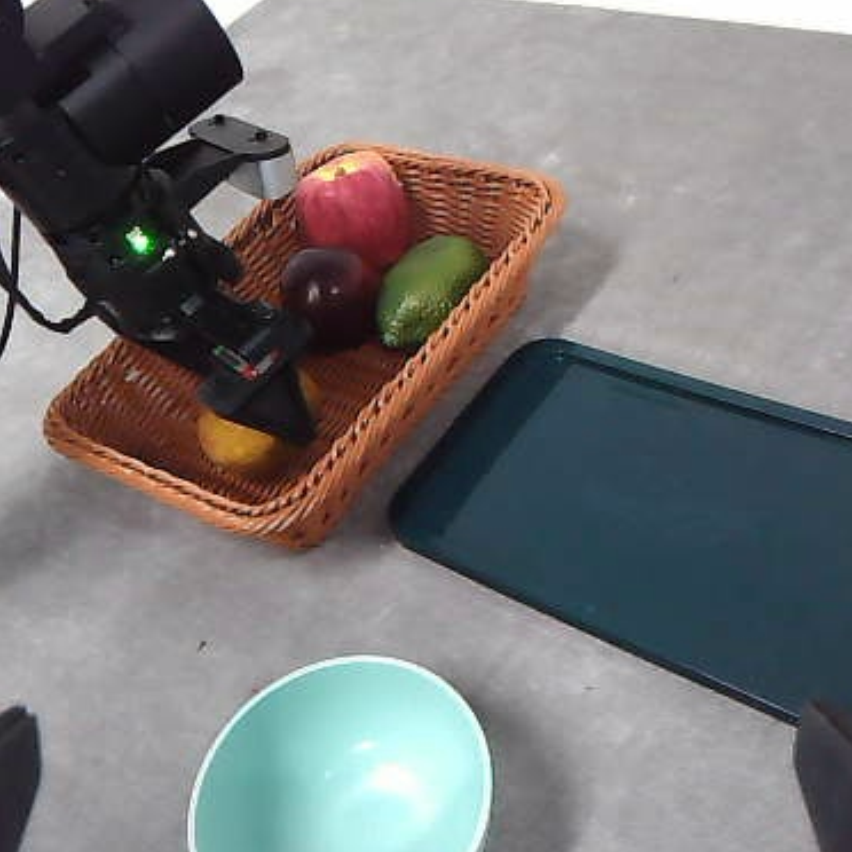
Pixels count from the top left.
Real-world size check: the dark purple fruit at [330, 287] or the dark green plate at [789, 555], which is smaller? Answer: The dark purple fruit.
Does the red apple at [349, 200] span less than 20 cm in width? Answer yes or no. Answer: Yes.
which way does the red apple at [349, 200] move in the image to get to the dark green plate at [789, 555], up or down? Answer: Down.
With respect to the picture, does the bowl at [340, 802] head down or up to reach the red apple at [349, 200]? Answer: Up.
